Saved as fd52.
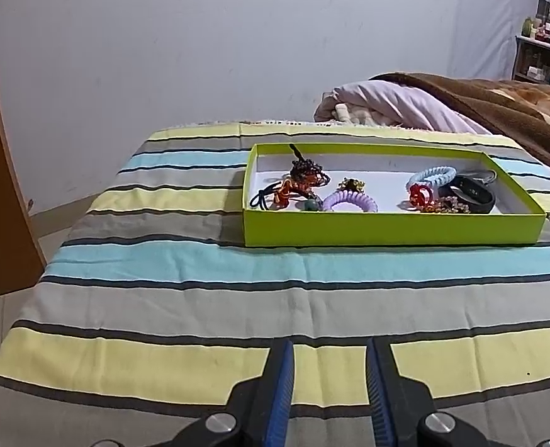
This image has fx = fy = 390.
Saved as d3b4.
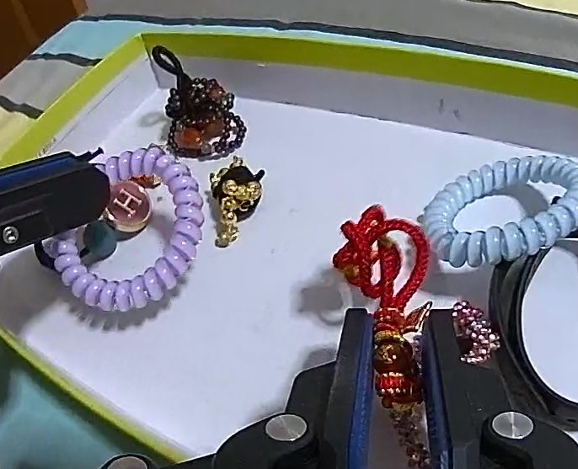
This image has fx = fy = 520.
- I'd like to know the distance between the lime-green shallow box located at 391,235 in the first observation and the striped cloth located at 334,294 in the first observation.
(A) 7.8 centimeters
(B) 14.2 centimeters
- A
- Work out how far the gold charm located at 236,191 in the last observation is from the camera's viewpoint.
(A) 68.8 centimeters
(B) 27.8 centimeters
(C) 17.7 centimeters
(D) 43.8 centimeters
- C
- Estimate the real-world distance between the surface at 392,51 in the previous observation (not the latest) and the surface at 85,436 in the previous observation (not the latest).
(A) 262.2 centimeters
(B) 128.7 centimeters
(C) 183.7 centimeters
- C
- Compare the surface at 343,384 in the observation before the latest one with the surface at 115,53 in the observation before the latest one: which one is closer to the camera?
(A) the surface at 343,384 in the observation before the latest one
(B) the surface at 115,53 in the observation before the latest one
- A
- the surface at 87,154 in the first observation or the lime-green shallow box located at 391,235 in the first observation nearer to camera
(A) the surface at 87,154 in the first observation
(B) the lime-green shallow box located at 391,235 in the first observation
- B
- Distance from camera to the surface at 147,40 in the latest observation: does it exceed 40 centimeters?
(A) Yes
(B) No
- B
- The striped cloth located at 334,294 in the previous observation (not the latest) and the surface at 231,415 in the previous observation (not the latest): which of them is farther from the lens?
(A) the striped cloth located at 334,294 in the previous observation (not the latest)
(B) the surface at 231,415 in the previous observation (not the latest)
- A
